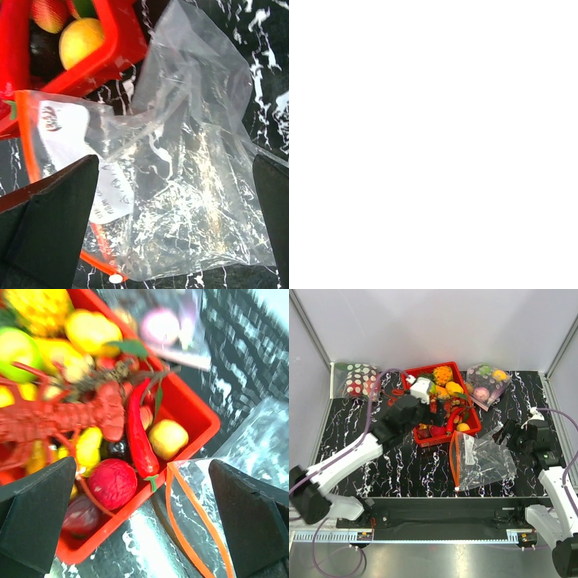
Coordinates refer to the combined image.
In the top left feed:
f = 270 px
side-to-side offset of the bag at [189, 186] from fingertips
About 1.4 centimeters right.
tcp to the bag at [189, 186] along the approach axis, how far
About 5.0 centimeters, forward only.
